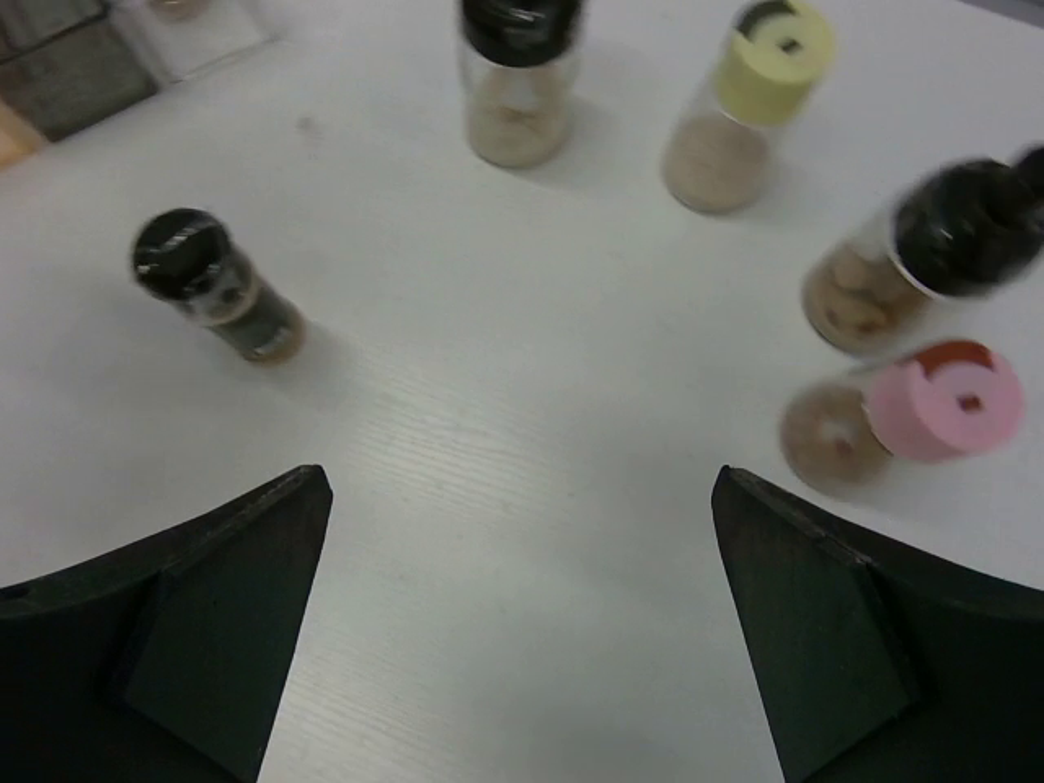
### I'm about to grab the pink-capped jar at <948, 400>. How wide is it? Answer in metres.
0.041 metres

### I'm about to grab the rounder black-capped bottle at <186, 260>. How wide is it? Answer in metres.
0.035 metres

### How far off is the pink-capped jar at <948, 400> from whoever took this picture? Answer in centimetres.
24.8 centimetres

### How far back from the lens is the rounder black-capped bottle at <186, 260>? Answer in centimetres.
25.7 centimetres

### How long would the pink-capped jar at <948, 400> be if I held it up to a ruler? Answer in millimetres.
112 millimetres

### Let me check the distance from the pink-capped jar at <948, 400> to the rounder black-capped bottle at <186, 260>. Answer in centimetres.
30.7 centimetres

